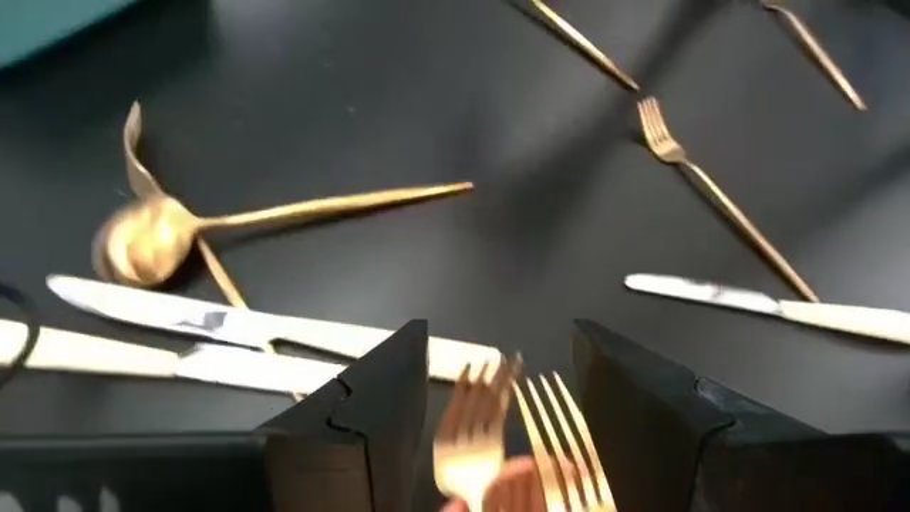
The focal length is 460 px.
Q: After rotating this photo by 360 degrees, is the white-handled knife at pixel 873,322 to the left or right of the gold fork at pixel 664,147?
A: Right
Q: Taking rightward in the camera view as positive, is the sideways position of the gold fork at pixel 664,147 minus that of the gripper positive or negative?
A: Positive
